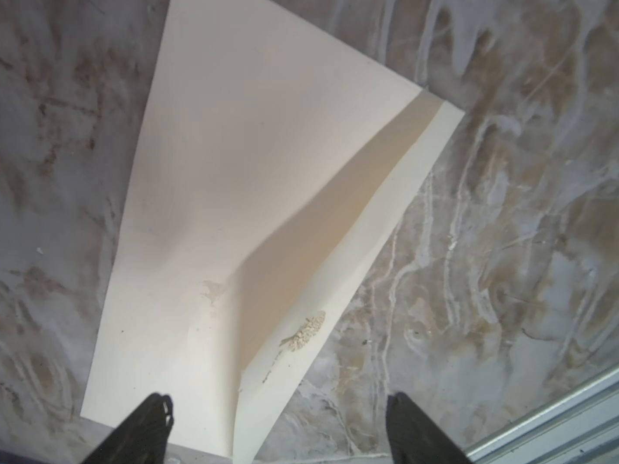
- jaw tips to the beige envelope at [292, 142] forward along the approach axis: 56 millimetres.
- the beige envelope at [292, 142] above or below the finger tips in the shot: Above.
